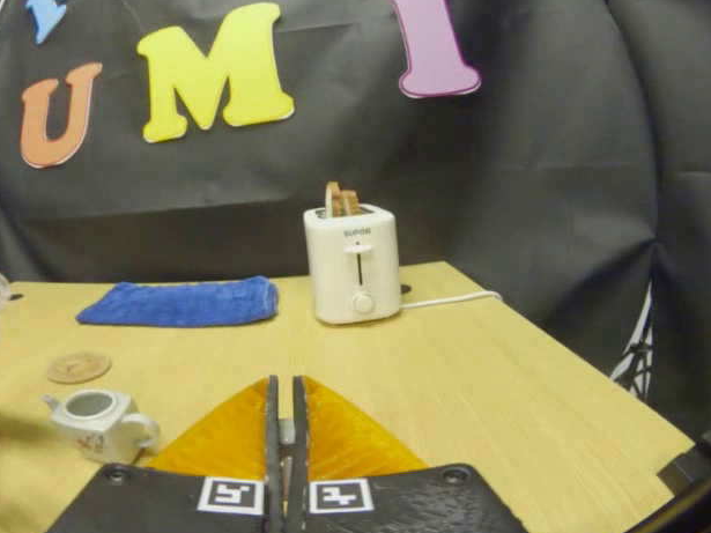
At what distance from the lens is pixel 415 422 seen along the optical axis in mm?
296

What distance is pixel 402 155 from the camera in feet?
2.159

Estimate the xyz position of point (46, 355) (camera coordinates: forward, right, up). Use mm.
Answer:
(370, -418, -165)

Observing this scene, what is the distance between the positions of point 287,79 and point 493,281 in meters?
0.619

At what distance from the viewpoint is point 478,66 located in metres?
0.570

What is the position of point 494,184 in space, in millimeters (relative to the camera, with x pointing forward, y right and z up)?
(661, 273, 168)

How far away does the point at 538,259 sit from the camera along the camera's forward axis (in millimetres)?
675

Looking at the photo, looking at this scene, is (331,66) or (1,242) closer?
(331,66)

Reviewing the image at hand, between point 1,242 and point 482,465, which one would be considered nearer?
point 482,465

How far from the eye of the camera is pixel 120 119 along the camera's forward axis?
66.9 cm

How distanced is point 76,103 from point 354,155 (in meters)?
0.747

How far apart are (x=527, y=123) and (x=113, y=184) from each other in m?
0.906

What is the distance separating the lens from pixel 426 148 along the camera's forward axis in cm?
65.0

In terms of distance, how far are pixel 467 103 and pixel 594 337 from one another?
0.597m

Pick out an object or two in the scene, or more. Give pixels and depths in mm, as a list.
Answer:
- wooden table [473, 393]: 329 mm
- round brown coaster [80, 367]: 354 mm
- folded blue cloth [178, 302]: 577 mm
- white toaster [355, 264]: 489 mm

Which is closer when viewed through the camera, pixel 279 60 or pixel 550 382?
pixel 550 382

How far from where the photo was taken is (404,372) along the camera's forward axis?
15.07 inches

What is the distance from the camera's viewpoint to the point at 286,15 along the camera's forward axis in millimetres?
590
